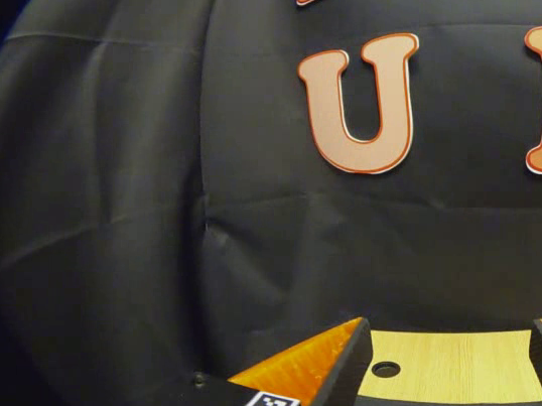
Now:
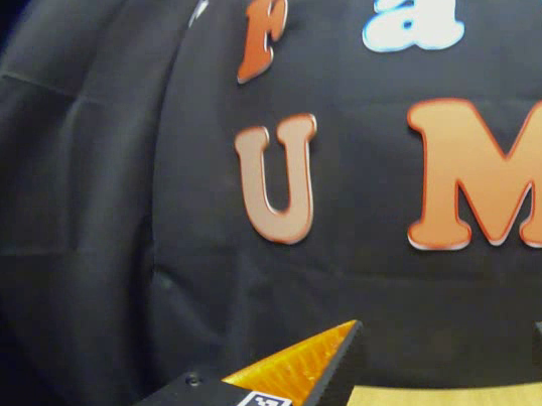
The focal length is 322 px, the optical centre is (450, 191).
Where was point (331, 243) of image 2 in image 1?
[431, 172]
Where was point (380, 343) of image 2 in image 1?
[480, 279]
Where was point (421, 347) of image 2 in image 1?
[520, 283]
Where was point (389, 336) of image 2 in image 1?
[491, 272]
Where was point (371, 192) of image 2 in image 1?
[478, 118]
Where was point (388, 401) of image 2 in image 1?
[481, 343]
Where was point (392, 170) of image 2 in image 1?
[502, 94]
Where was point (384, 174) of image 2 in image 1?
[493, 98]
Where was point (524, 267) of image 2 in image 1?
out of view
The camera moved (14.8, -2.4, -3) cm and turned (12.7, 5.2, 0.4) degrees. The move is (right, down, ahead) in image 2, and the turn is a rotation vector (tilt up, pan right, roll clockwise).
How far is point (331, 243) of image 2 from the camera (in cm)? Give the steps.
Same point in image 1: (431, 172)
Lens distortion: too large to triangulate
Estimated depth ≈ 60.2 cm
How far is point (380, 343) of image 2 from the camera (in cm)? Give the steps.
Same point in image 1: (480, 279)
Lens distortion: too large to triangulate
Estimated depth ≈ 59.2 cm
